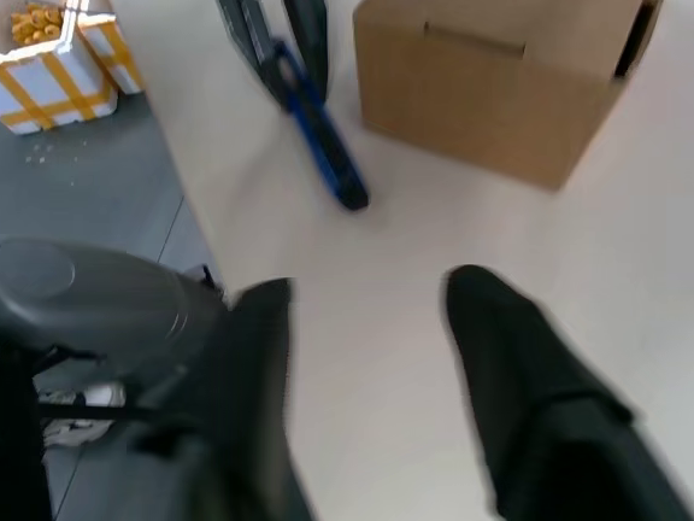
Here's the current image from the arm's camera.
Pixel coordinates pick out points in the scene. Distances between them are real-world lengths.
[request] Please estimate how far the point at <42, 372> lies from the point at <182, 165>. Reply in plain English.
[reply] Just about 7.5 inches.
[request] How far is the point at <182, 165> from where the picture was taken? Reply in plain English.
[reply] The depth is 9.4 inches.
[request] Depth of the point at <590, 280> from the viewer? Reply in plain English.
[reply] Roughly 7.3 inches from the viewpoint.
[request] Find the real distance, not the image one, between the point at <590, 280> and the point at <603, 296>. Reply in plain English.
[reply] I get 0.3 inches.
